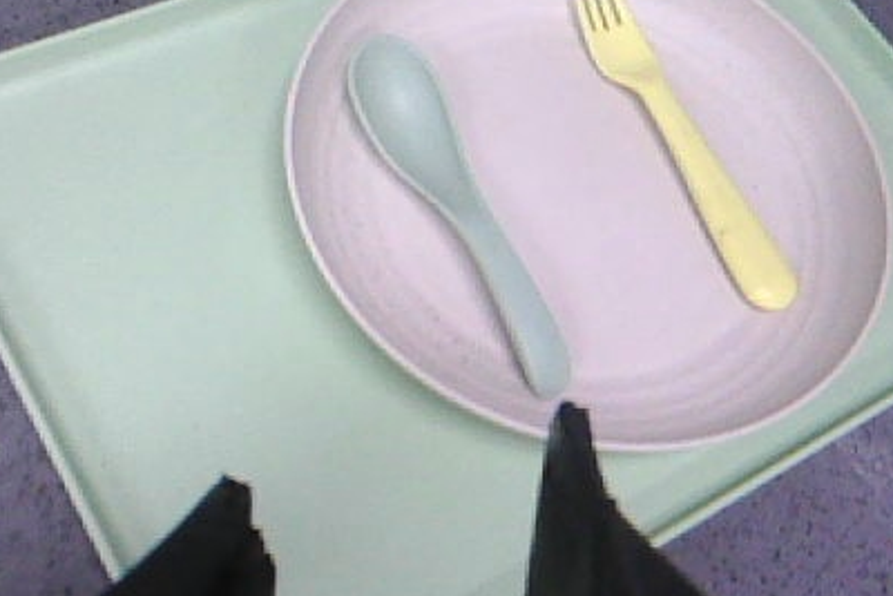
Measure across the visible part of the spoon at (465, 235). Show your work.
Actual size ~ 15.5 cm
Opposite edges: (368, 40), (547, 398)
Apparent size = sqrt((547 - 368)**2 + (398 - 40)**2) = 400 px
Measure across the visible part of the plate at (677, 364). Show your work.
Actual size ~ 22.9 cm
Opposite edges: (287, 131), (889, 240)
Apparent size = sqrt((889 - 287)**2 + (240 - 131)**2) = 612 px
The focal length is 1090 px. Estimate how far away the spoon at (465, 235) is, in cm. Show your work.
Distance from the camera = focal length * actual size / apparent size = 1090 * 15.5 / 400 = 42.2 cm
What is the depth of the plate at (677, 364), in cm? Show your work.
Distance from the camera = focal length * actual size / apparent size = 1090 * 22.9 / 612 = 40.8 cm
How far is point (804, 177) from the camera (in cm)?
44.3
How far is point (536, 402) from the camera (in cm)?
37.8
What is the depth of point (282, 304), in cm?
38.3
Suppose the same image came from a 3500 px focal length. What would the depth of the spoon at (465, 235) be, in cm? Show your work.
Distance from the camera = focal length * actual size / apparent size = 3500 * 15.5 / 400 = 135.6 cm
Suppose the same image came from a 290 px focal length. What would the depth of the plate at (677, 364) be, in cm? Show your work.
Distance from the camera = focal length * actual size / apparent size = 290 * 22.9 / 612 = 10.9 cm
